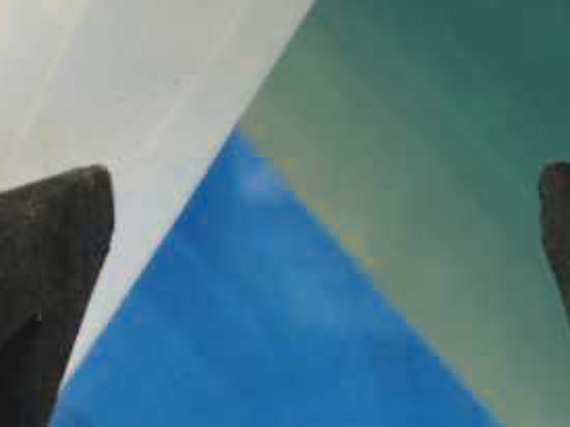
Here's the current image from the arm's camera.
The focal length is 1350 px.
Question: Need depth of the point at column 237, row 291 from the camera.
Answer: About 35.7 centimeters.

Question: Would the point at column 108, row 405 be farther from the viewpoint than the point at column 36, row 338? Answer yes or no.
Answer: Yes.

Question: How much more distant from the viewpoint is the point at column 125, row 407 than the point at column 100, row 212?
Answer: About 18.7 centimeters.

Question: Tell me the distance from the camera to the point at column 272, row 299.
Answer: About 35.6 centimeters.

